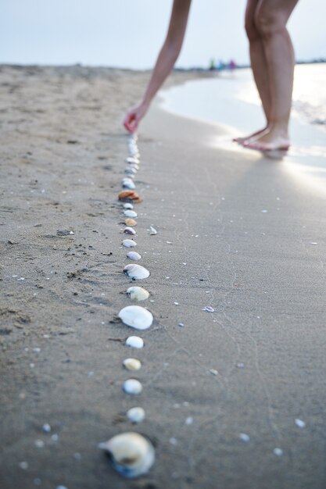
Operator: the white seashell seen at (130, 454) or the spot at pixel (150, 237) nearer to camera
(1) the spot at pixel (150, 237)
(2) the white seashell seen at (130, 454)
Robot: (2) the white seashell seen at (130, 454)
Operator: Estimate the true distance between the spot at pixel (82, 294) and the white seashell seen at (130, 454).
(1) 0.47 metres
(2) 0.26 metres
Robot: (2) 0.26 metres
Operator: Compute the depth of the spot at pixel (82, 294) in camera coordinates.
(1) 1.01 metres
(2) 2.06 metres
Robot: (1) 1.01 metres
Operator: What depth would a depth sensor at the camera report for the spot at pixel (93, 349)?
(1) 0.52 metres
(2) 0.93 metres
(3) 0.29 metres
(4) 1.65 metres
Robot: (2) 0.93 metres
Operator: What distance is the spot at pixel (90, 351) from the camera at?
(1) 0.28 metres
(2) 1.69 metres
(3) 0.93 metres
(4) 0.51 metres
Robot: (3) 0.93 metres
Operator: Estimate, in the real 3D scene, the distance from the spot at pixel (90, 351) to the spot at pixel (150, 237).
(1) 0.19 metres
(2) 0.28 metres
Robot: (2) 0.28 metres
